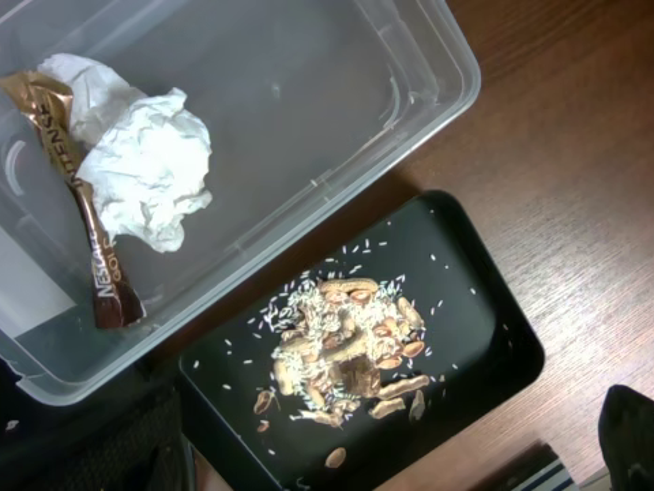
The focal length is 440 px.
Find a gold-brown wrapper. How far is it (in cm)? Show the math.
Pixel: (41, 96)
Endpoints: (28, 71), (130, 322)
Size in pixels = sqrt((130 - 28)**2 + (322 - 71)**2) = 271 px
Physical size ~ 17.1 cm
Distance from the camera = focal length * physical size / size in pixels = 440 * 17.1 / 271 = 27.8 cm
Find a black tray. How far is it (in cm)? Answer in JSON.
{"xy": [480, 340], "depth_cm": 39.8}
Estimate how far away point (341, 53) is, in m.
0.34
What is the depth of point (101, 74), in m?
0.28
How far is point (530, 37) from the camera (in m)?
0.36
